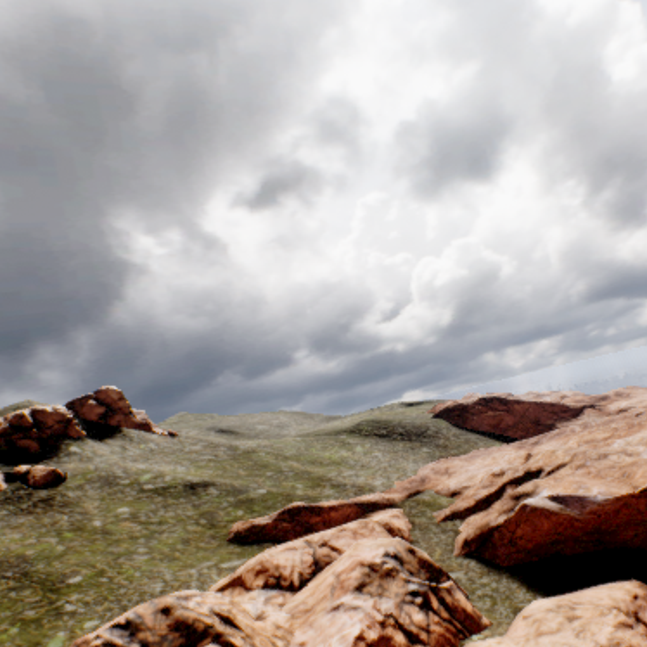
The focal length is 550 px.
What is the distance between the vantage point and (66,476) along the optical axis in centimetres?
6499

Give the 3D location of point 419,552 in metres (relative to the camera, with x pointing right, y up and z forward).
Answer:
(7.17, -17.20, 38.47)

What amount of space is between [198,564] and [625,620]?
3397cm

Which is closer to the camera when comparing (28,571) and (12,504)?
(28,571)

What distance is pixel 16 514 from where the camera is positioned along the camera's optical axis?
190 ft

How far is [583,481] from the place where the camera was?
47393 mm

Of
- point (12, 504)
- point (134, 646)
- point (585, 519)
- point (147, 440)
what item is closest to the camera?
point (134, 646)

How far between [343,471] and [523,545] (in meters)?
30.6

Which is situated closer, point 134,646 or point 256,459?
point 134,646

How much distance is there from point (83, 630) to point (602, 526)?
40452 mm

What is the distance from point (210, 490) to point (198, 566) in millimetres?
17233

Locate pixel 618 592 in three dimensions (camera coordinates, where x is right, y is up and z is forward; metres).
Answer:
(20.53, -18.91, 34.30)

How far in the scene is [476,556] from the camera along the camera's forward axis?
46.2 metres

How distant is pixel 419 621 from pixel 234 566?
21.2 meters

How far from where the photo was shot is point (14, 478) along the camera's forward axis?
64.0 meters

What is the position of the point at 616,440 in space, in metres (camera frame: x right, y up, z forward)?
(37.53, -15.32, 65.24)

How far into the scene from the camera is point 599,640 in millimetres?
27567

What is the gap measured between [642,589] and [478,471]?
28815mm

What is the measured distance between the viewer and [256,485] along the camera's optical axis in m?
66.2

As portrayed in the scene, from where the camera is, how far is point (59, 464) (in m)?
69.4

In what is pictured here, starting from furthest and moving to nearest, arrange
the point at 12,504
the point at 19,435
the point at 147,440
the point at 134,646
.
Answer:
the point at 147,440
the point at 19,435
the point at 12,504
the point at 134,646

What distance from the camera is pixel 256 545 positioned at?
5143 centimetres

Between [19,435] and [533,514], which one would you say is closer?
[533,514]
